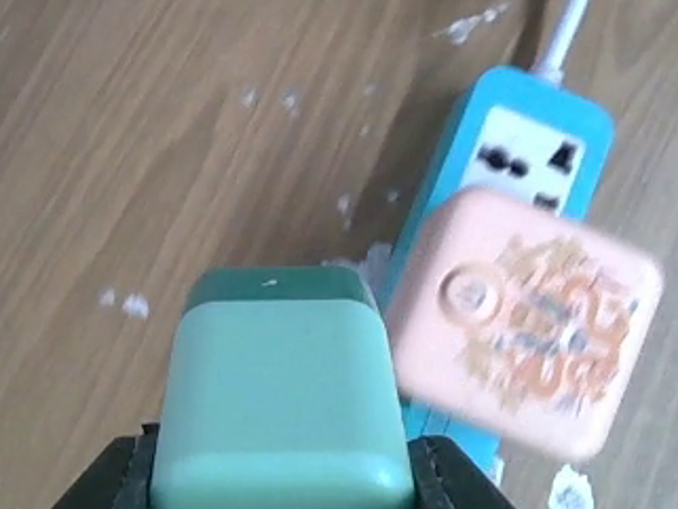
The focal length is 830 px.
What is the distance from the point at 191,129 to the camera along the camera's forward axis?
0.294m

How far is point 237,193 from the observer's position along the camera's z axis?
0.963 ft

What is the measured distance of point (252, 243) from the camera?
0.293 m

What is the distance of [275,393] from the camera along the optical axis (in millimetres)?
88

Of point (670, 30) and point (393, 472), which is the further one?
point (670, 30)

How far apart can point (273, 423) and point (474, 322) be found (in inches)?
5.05

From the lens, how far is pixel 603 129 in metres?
0.277

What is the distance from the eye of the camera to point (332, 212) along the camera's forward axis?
297mm

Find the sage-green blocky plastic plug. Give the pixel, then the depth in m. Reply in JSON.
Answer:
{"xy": [284, 493], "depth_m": 0.079}

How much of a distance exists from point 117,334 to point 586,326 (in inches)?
6.20

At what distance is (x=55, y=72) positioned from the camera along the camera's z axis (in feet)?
0.953

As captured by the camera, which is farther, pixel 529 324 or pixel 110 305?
pixel 110 305

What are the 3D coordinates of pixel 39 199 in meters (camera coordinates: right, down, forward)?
(-0.106, -0.019, 0.286)

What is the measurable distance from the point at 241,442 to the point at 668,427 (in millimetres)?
257

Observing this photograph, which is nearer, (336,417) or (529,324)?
(336,417)

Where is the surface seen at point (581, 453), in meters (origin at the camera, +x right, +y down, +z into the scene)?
(0.058, 0.047, 0.206)

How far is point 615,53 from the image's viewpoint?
313 mm

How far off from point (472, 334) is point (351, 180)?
0.106 m
